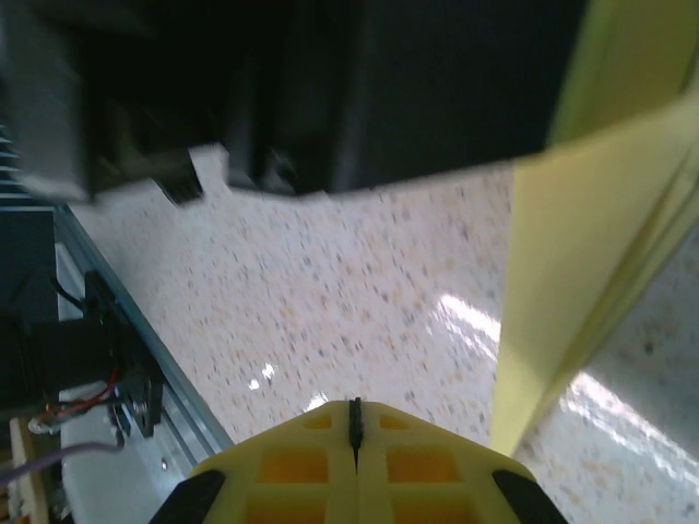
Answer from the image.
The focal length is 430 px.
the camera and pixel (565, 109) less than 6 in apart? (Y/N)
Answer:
Y
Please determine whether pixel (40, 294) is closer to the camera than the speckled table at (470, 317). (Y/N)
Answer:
N
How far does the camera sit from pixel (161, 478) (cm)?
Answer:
about 36.2 cm
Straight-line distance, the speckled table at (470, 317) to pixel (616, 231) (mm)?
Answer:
about 46 mm
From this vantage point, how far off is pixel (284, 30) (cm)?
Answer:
about 7.3 cm
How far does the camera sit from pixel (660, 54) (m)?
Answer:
about 0.072 m
